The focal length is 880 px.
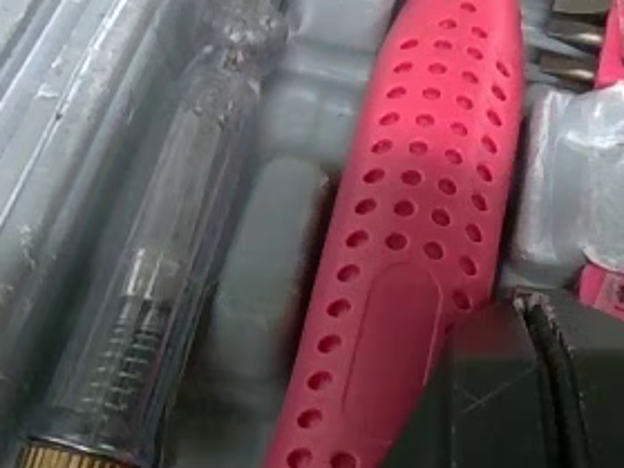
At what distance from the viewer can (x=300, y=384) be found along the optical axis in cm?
9.5

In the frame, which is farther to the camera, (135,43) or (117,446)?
(135,43)

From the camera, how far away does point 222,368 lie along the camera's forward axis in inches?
4.08

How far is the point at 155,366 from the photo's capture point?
100mm

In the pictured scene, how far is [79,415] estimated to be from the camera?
9.6 centimetres

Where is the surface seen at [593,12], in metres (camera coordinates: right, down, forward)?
(0.043, -0.034, 0.130)

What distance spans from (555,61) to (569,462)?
0.08 m

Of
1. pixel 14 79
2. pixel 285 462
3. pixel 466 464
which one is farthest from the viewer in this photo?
pixel 14 79

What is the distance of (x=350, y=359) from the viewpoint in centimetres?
9.6

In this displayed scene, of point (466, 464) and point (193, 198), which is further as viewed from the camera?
point (193, 198)

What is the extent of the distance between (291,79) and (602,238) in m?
0.05

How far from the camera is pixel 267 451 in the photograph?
3.66 inches

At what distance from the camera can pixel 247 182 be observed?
0.12 m

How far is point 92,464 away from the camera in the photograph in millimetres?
93

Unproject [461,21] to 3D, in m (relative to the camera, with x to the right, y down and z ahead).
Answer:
(0.021, -0.030, 0.122)

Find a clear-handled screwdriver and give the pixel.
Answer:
(180, 285)

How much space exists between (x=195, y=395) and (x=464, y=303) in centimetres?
3.3

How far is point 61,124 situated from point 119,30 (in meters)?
0.02
